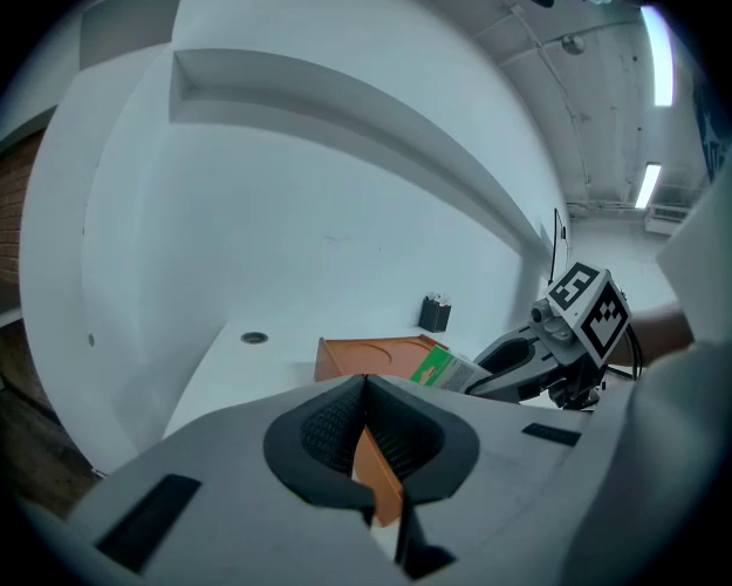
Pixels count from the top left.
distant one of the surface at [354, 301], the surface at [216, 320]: The surface at [354, 301].
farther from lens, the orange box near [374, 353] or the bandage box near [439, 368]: The orange box.
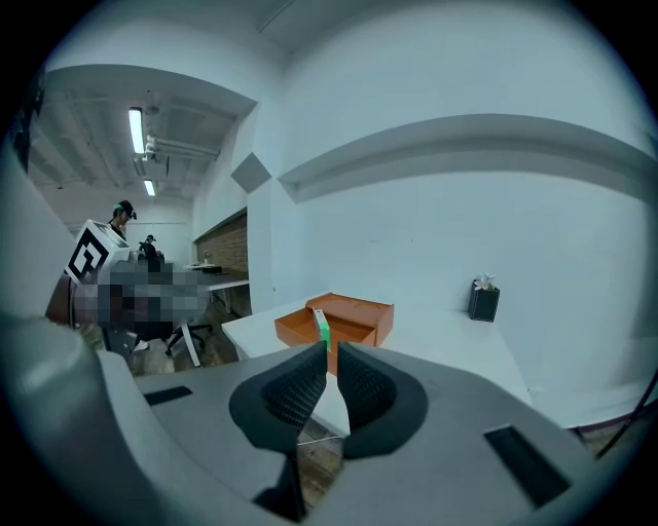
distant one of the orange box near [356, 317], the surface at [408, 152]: The surface at [408, 152].
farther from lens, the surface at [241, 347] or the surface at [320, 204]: The surface at [320, 204].
